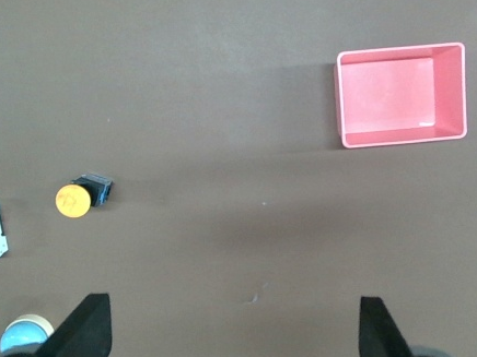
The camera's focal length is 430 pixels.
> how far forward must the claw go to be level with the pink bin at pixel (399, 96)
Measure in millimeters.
Counting only the direction the gripper points, the pink bin at pixel (399, 96) is ahead of the jaw tips by 393 mm.
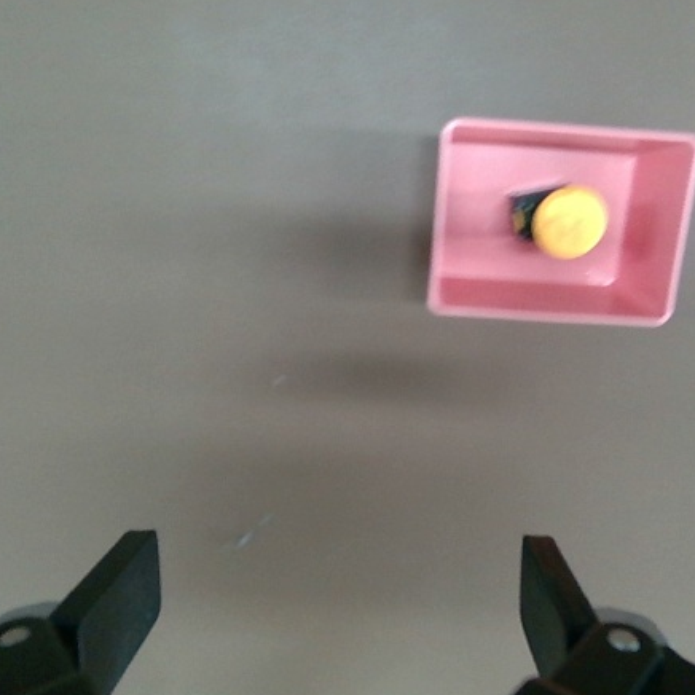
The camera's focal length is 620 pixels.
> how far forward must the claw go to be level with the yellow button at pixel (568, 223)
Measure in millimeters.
Counting only the direction the gripper points, the yellow button at pixel (568, 223) is ahead of the jaw tips by 186 mm.
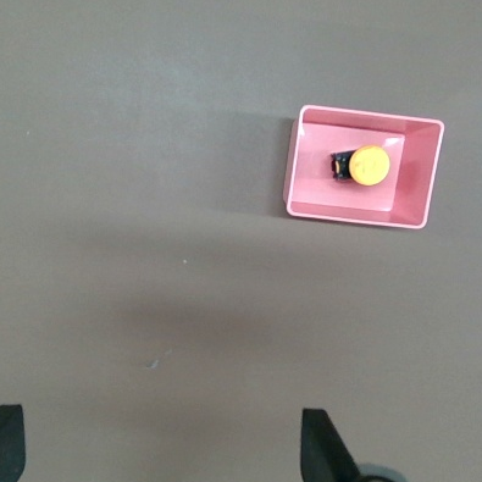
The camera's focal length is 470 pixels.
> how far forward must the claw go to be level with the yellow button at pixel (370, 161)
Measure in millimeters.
Counting only the direction the gripper points, the yellow button at pixel (370, 161) is ahead of the jaw tips by 307 mm.
